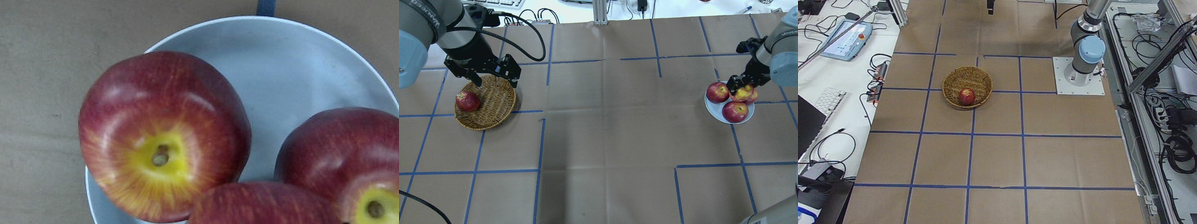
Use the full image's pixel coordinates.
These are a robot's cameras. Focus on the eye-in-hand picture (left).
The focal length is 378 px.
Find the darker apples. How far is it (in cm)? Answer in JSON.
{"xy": [164, 134], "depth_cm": 15.3}
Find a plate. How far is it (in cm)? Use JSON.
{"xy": [300, 74], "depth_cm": 21.3}
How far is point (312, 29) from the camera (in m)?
0.193
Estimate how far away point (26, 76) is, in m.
0.217
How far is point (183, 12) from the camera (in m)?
0.210
